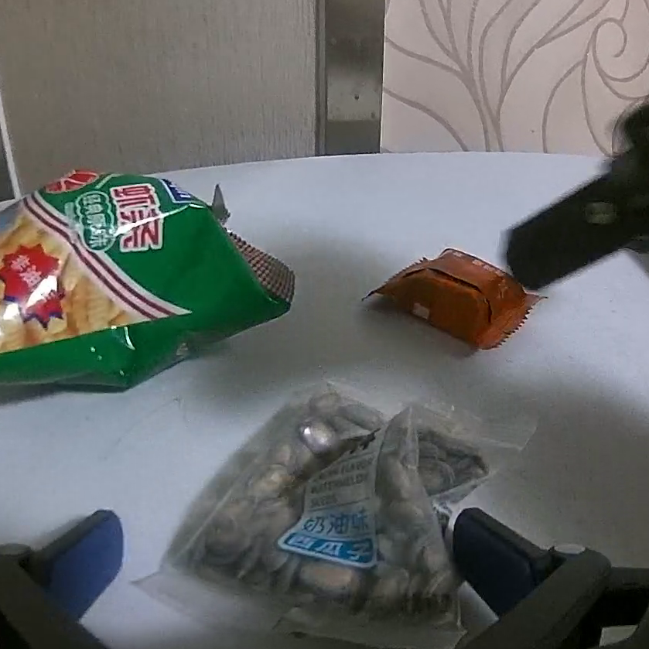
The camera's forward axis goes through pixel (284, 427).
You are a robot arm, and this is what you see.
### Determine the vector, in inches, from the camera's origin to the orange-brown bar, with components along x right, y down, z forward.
(2.7, -1.5, 8.9)

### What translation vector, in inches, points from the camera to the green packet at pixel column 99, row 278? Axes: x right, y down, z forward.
(-2.6, -1.4, 7.5)

